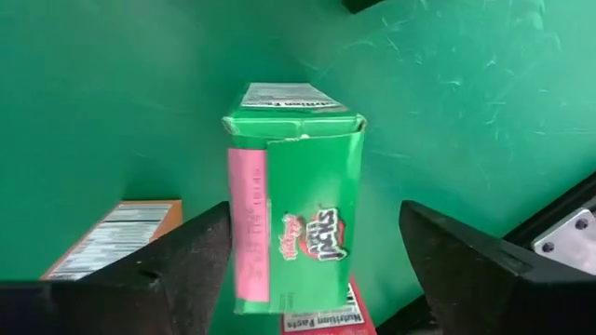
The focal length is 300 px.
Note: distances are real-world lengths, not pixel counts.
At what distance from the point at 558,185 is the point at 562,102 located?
67mm

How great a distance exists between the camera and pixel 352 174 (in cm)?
9.6

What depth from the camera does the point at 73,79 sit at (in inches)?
7.70

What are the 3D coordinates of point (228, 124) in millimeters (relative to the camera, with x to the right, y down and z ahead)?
(-20, -13, 89)

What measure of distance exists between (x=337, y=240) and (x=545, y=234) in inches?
9.13

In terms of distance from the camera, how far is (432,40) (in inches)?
7.93

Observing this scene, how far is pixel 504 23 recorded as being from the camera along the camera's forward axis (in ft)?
0.659

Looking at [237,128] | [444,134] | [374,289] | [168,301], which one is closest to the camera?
[168,301]

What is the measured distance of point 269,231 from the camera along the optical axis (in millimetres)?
98

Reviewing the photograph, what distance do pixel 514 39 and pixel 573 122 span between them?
82mm

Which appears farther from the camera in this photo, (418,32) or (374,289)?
(374,289)

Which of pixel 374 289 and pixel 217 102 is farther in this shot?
pixel 374 289

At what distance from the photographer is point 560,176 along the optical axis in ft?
0.786

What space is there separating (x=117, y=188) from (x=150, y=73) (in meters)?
0.087

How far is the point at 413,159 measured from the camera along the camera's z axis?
0.747 feet

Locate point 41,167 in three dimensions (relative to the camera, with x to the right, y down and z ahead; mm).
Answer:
(-180, 0, 213)

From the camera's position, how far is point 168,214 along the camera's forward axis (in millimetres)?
207
